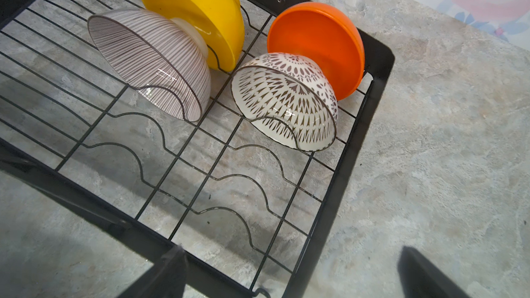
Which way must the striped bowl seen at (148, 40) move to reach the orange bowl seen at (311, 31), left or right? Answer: right
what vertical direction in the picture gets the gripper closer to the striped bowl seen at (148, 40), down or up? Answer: up
